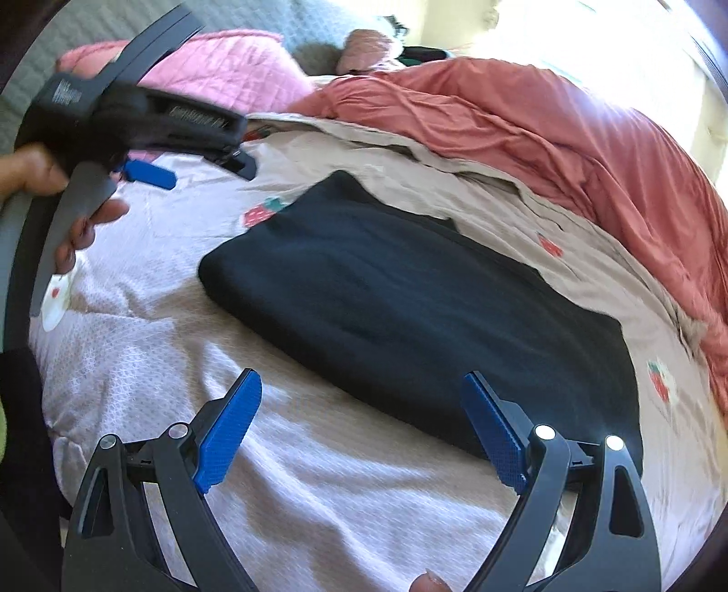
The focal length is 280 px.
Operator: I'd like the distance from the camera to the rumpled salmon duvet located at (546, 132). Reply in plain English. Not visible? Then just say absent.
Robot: Judging by eye, the rumpled salmon duvet located at (546, 132) is 42.9 cm from the camera.
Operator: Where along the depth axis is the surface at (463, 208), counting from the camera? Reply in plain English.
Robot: The estimated depth of the surface at (463, 208) from the camera is 38.4 cm.
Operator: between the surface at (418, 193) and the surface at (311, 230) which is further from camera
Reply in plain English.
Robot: Out of the surface at (418, 193) and the surface at (311, 230), the one further from the camera is the surface at (418, 193).
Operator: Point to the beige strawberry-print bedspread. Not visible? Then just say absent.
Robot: (319, 478)
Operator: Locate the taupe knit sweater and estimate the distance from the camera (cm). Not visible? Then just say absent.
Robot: absent
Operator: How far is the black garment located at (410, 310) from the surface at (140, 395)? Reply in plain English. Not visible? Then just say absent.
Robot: The Euclidean distance from the black garment located at (410, 310) to the surface at (140, 395) measures 19.7 cm.
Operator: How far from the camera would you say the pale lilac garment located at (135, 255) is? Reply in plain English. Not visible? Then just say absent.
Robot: absent
